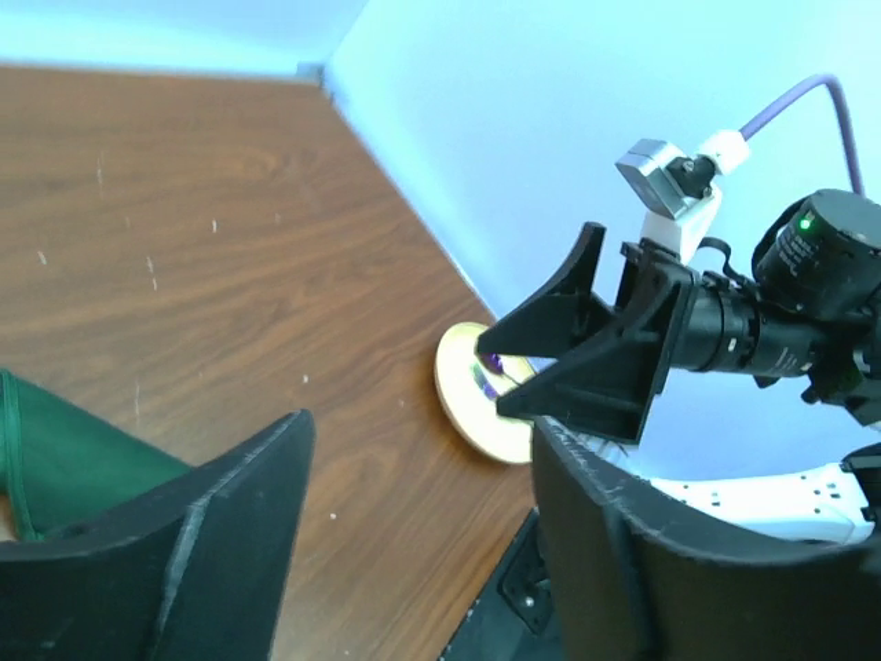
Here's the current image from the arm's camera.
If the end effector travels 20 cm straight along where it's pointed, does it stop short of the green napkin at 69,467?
No.

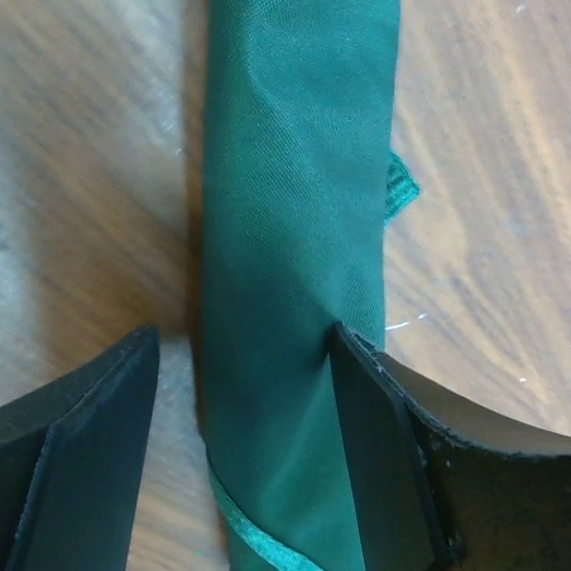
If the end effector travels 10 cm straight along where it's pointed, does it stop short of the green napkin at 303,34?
No.

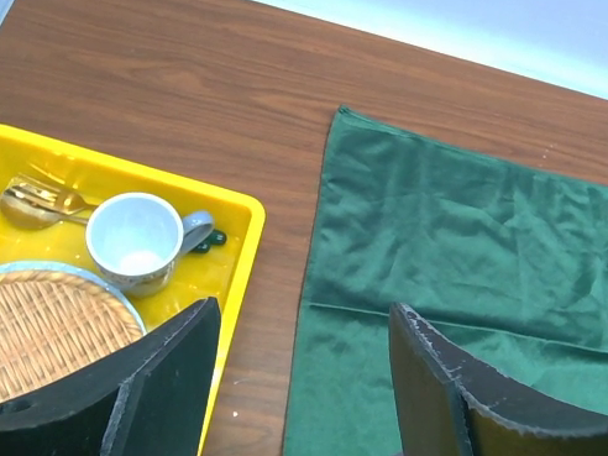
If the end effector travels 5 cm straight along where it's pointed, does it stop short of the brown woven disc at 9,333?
Yes.

